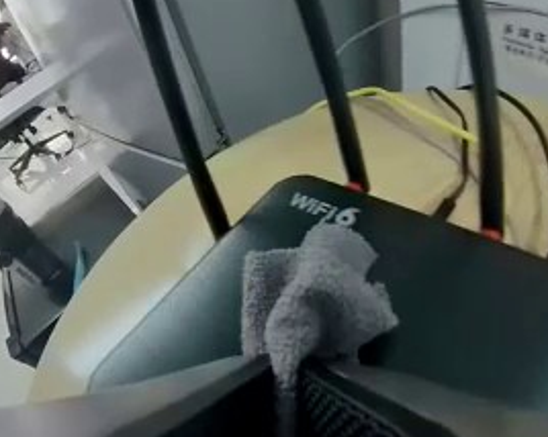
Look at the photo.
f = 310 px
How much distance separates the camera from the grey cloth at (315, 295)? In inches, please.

4.2

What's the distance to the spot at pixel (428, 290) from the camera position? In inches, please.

4.8

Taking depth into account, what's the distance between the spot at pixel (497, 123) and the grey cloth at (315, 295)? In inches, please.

4.1

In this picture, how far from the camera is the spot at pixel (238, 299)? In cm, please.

14.3

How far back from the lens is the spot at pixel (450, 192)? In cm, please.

20.9

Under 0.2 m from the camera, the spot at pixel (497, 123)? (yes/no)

Yes

